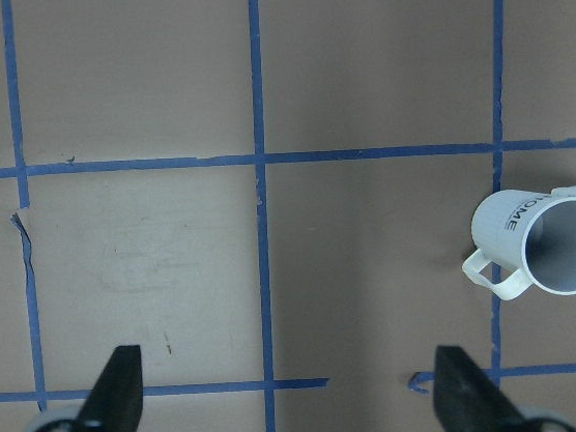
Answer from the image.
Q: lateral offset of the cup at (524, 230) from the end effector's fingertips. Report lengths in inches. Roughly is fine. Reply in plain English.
Best guess: 8 inches to the right.
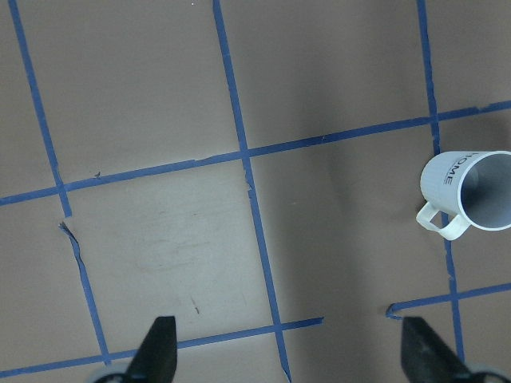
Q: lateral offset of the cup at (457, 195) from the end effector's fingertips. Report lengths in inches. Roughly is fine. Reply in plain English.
Best guess: 7 inches to the right.
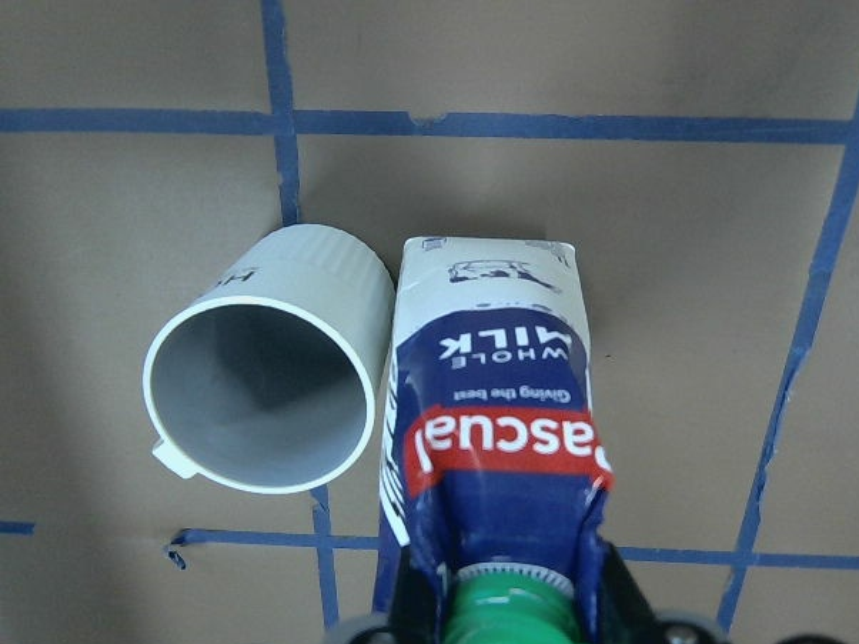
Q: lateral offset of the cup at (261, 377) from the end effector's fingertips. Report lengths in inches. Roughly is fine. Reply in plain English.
Best guess: 4 inches to the left.
